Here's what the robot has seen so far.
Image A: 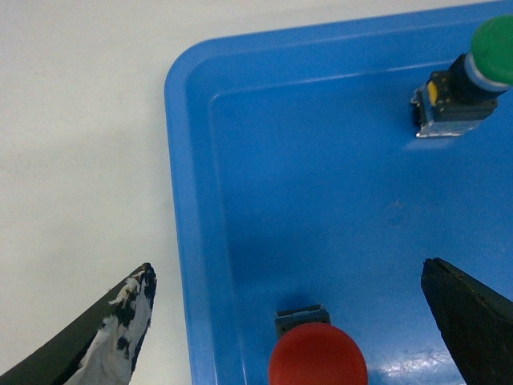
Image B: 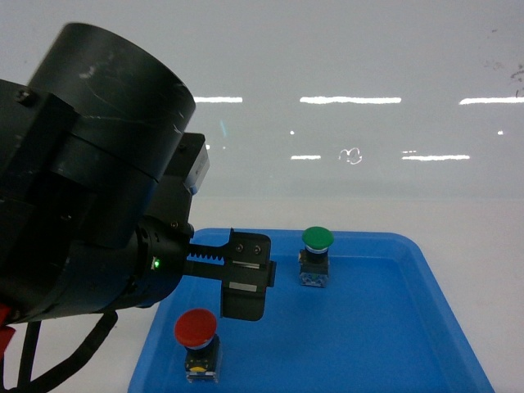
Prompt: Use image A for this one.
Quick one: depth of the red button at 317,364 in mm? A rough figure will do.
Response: Approx. 128 mm

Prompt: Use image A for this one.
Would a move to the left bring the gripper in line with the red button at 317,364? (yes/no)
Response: No

